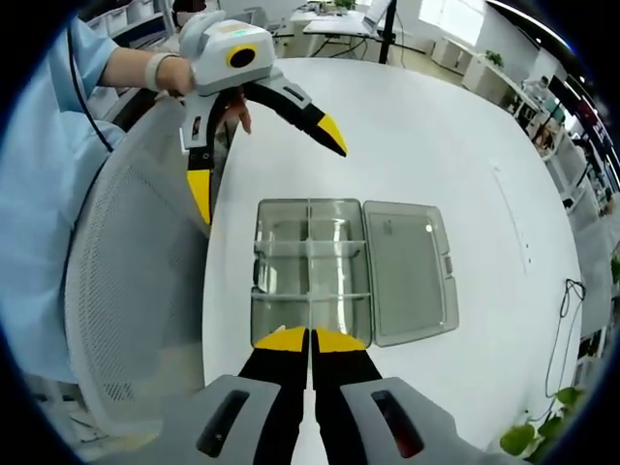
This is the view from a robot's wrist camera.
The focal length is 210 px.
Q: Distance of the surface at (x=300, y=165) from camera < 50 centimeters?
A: Yes
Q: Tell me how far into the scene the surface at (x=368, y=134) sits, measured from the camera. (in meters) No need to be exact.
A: Roughly 0.34 meters.
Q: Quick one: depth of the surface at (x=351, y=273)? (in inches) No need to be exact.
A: Estimated at 9 inches.
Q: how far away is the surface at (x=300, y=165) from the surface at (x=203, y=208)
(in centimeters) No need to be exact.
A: Around 19 centimeters.
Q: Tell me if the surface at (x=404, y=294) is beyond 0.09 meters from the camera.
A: Yes
